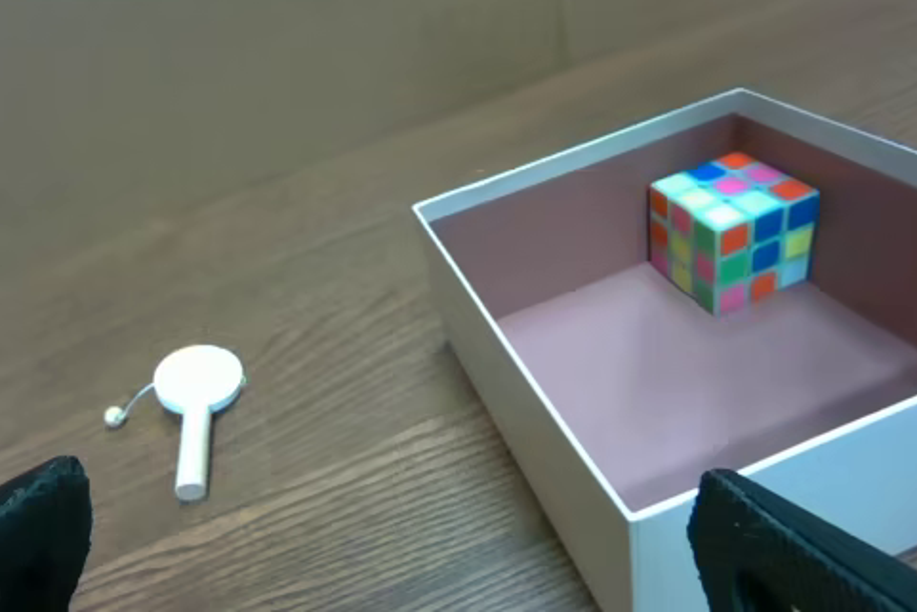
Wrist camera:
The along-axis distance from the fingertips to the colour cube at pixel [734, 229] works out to 20.3cm.
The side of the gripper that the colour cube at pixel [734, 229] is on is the right.
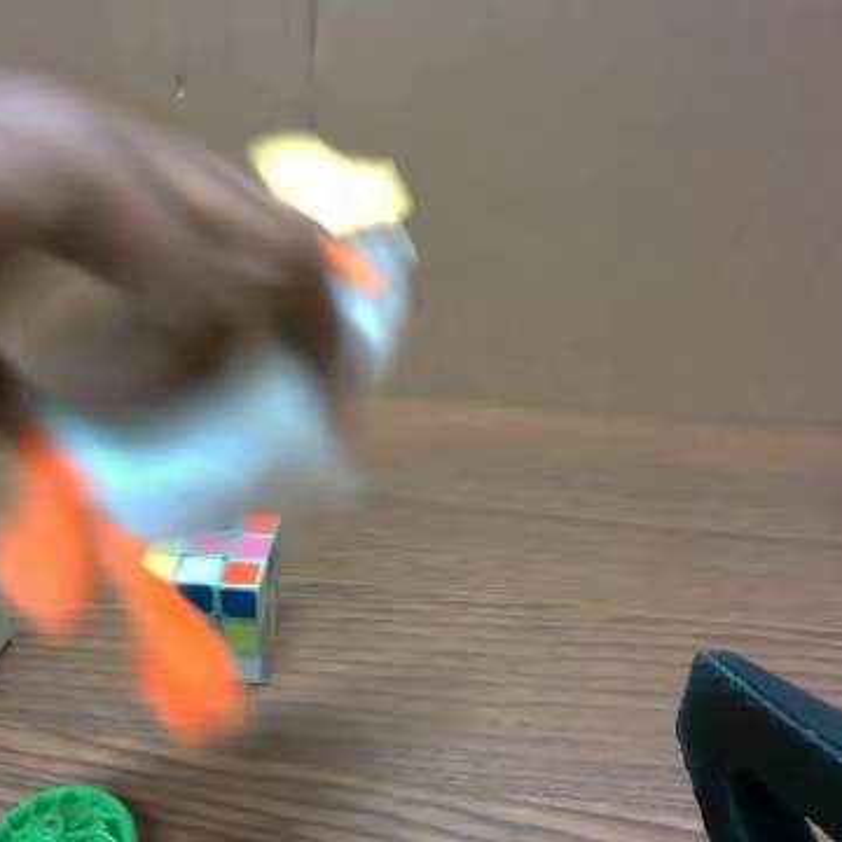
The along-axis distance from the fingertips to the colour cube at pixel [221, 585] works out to 19.7cm.
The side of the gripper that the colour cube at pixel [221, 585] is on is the left.
